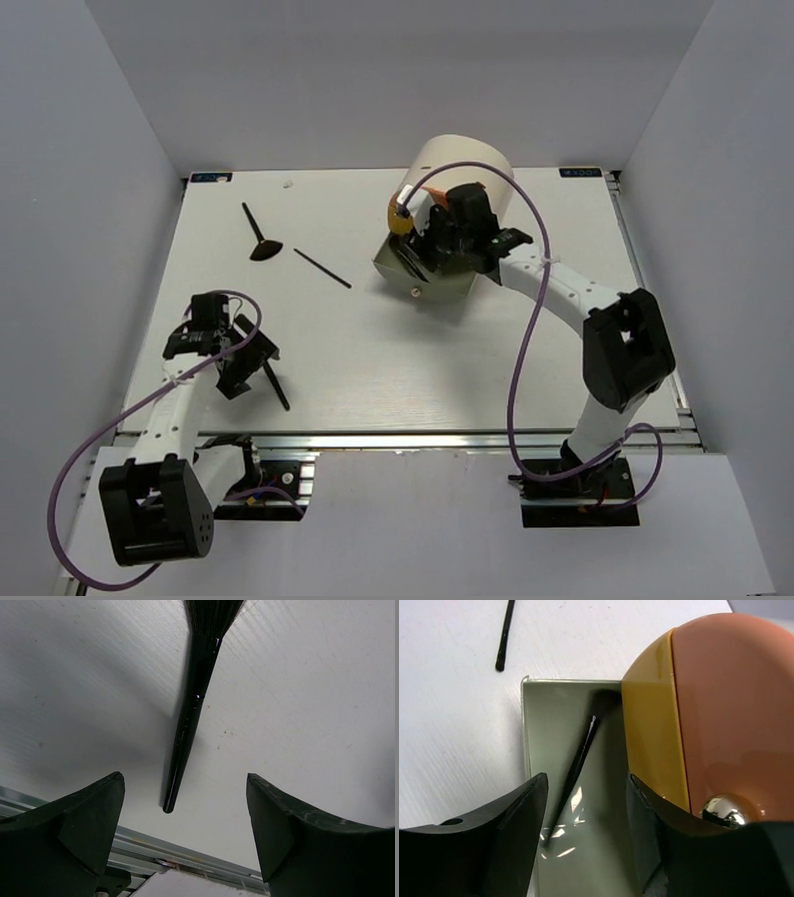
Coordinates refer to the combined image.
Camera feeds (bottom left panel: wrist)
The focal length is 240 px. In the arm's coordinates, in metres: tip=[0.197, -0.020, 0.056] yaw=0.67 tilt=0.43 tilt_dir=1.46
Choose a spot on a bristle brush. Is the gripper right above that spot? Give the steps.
Bristle brush: at (188, 717)
Where the gripper would land: (167, 739)
Gap right in the picture ~ 0.015 m
Gap up in the picture ~ 0.021 m
Picture right, in the arm's axes = (cos(yaw), sin(yaw)) = (cos(0.67), sin(0.67)) = (0.784, 0.621)
Picture up, in the arm's axes = (-sin(yaw), cos(yaw)) = (-0.621, 0.784)
Move = gap right * picture right + gap up * picture up = 0.015 * (0.784, 0.621) + 0.021 * (-0.621, 0.784) = (-0.001, 0.026) m
Target = tip + move = (0.197, -0.020) + (-0.001, 0.026) = (0.196, 0.006) m
Length of the move = sqrt((-0.001)**2 + 0.026**2) = 0.026 m
Lined up (within 0.02 m)? 0.026 >= 0.02, so no
